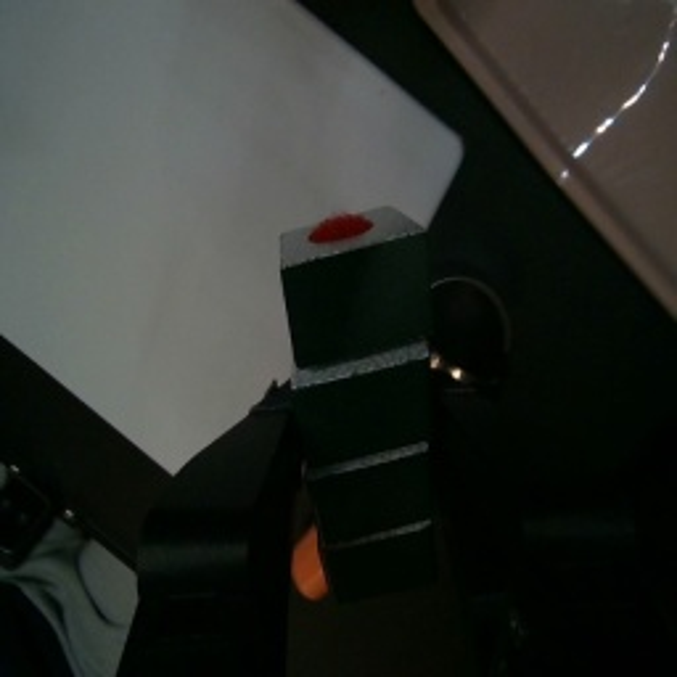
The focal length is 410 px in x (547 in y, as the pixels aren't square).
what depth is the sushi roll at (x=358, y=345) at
approximately 10.7cm

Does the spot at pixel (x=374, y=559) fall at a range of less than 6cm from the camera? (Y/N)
N

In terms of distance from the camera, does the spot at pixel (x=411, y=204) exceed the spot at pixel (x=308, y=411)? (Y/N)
Y

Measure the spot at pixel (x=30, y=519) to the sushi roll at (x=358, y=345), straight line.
approximately 38.9cm

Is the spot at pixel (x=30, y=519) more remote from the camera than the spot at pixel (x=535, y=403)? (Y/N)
Y

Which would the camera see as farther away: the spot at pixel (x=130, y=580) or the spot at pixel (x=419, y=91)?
the spot at pixel (x=130, y=580)

